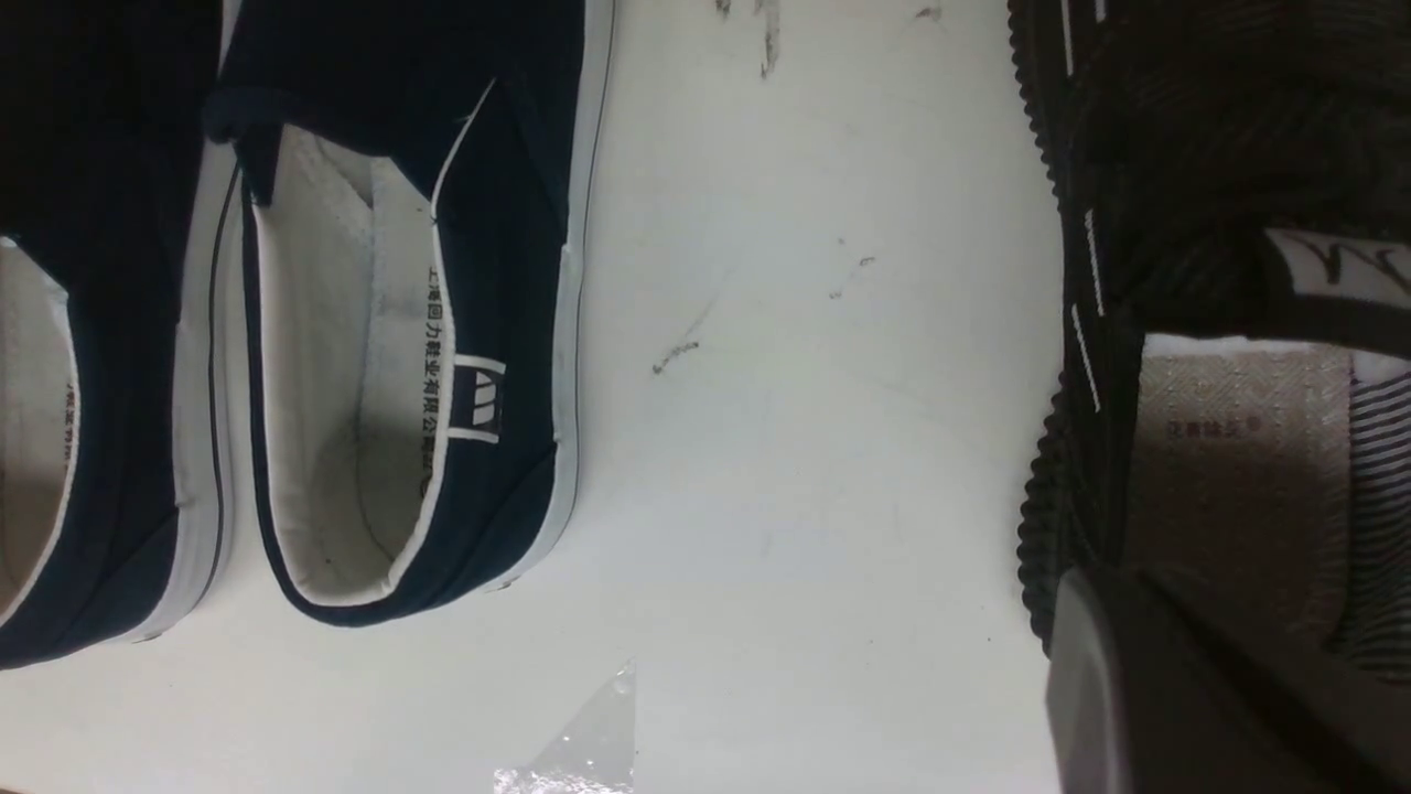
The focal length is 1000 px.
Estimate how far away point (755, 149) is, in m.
0.31
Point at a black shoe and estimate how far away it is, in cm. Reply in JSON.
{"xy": [1221, 108], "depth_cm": 19.8}
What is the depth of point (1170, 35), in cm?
21.3
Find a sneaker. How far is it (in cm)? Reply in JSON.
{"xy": [413, 150], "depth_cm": 25.7}
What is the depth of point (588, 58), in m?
0.30
